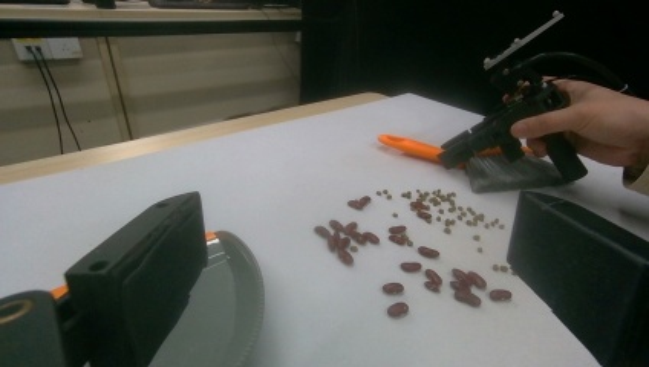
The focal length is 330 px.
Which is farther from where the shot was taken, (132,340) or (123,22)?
(123,22)

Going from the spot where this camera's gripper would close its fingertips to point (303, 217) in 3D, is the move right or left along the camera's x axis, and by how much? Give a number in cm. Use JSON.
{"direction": "left", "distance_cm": 2.9}

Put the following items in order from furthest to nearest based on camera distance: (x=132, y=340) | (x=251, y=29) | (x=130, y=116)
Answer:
(x=130, y=116) → (x=251, y=29) → (x=132, y=340)

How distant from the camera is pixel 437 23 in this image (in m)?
1.059

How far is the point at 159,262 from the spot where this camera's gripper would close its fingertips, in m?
0.064

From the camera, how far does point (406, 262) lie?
266mm

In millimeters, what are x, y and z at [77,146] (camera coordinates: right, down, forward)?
(-917, -140, 1221)

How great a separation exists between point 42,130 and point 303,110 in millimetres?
1056

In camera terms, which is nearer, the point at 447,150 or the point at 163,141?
the point at 447,150

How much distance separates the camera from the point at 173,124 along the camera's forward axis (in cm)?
146.3

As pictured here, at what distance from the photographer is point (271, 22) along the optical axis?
1.246 metres

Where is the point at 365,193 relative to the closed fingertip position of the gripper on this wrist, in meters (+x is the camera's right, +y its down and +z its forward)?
(0.033, 0.003, 0.240)

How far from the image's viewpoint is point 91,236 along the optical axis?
0.270 meters

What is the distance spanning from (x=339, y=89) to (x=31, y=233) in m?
1.446

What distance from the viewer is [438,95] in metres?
1.105

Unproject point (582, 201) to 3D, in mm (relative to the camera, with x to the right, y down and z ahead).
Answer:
(297, 20, 380)

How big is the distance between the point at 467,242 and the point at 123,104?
1404 millimetres

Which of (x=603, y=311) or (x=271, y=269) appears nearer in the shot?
(x=603, y=311)

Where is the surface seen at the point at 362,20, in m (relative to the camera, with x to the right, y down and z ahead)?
(0.152, -0.671, 1.360)

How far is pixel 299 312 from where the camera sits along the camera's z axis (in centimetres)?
22.0

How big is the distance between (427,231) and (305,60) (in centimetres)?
146.5

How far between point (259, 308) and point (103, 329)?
5.19 inches

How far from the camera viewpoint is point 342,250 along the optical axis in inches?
10.63

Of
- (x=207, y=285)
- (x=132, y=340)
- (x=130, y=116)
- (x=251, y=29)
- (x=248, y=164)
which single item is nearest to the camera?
(x=132, y=340)

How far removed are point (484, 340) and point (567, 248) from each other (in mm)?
168

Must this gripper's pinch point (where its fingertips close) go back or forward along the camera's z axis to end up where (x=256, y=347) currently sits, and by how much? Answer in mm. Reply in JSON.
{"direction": "forward", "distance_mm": 84}

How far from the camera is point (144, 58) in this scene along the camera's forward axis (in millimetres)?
1287
